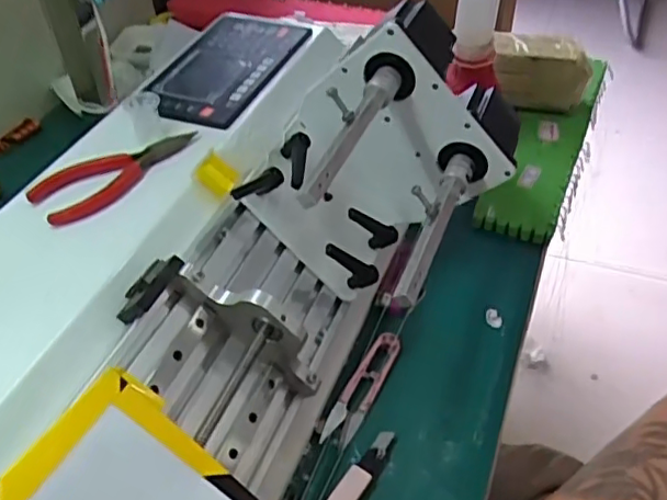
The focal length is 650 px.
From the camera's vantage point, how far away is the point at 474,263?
1.855ft

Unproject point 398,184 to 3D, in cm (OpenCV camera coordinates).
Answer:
(5.0, -5.0, 50.0)

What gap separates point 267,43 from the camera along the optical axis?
0.57 m

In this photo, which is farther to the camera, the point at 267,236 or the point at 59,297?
the point at 267,236

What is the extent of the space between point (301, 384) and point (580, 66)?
489 mm

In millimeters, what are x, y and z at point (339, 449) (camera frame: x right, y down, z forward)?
(4, 137, 445)

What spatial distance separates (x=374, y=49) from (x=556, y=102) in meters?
0.37

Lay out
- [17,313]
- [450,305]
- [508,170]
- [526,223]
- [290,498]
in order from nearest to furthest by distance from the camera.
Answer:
1. [17,313]
2. [290,498]
3. [508,170]
4. [450,305]
5. [526,223]

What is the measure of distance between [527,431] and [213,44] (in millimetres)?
1112

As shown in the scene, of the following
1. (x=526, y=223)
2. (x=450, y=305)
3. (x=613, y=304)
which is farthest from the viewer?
(x=613, y=304)

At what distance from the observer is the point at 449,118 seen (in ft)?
1.48

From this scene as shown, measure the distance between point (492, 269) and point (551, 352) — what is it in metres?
0.95

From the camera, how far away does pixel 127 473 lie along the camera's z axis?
305 millimetres

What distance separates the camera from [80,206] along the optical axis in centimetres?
43.2

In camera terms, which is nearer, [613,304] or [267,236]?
[267,236]

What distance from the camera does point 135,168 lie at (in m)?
0.46

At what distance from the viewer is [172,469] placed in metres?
0.31

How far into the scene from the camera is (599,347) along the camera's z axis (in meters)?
1.48

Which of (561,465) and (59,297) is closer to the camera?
(59,297)

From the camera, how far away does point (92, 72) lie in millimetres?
575

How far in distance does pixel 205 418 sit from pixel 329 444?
0.327 ft

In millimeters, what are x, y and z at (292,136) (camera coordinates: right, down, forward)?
(-30, -82, 469)

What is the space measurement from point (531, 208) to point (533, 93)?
0.591 feet
